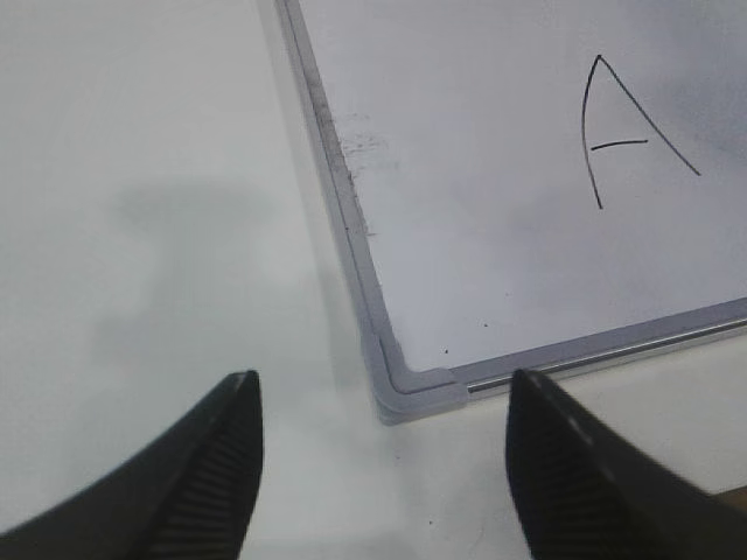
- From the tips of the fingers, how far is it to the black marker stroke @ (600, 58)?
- 15.7 inches
